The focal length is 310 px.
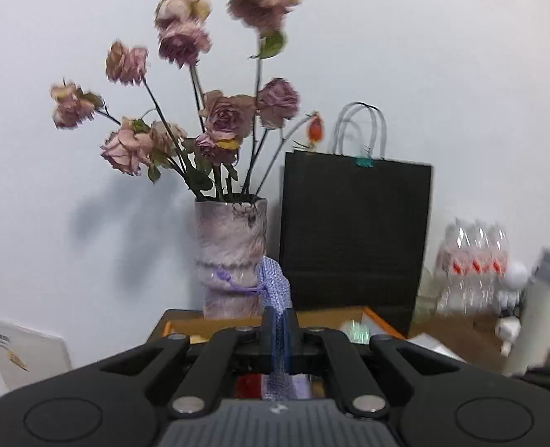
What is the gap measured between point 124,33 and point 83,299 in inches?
24.39

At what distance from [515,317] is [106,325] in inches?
38.25

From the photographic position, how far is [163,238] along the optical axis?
602mm

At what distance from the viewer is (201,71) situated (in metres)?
0.54

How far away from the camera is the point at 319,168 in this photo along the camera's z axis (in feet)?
1.59

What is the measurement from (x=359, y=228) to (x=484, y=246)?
341 millimetres

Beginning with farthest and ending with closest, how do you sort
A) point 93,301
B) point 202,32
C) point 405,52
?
point 93,301
point 405,52
point 202,32

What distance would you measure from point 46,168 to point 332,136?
0.64 meters

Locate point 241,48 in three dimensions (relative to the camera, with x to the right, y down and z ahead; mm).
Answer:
(-65, -342, 530)

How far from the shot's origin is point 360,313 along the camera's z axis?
0.48 meters

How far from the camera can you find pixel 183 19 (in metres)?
0.31

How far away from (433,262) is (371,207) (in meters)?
0.26

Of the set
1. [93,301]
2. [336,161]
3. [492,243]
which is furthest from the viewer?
[93,301]

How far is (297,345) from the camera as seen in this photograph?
0.10 m

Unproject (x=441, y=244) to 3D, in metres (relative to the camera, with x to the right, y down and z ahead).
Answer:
(0.363, 0.043, 0.606)

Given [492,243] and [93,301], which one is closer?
[492,243]

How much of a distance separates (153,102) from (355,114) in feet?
1.31

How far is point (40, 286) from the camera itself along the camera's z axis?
2.035ft

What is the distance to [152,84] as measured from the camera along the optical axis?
54.4 cm

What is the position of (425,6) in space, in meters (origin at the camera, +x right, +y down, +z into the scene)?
(0.333, -0.497, 0.508)

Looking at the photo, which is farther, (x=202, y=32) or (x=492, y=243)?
(x=492, y=243)

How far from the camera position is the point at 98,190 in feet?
1.91

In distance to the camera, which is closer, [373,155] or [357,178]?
[357,178]
